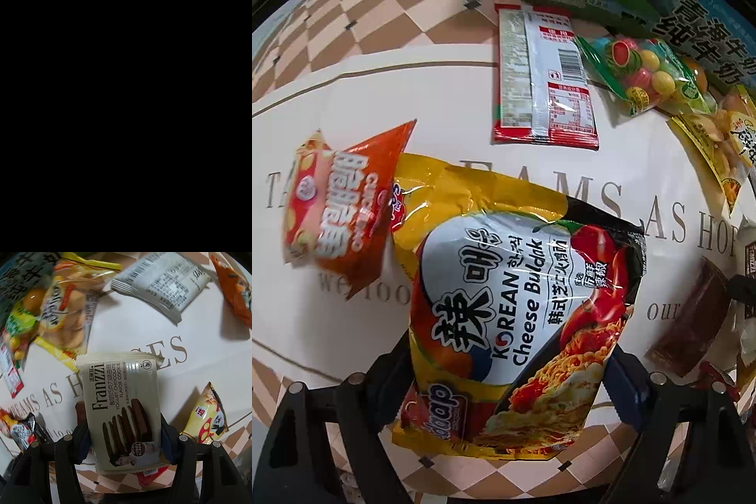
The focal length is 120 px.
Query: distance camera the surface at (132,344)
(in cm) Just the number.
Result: 13.4
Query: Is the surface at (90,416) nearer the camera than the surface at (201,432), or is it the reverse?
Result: surface at (90,416)
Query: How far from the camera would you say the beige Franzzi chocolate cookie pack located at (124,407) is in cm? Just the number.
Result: 8.3
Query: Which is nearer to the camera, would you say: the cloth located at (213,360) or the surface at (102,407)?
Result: surface at (102,407)
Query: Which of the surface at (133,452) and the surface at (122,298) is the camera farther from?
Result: surface at (122,298)
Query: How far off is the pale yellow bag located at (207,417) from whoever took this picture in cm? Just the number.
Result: 10.5
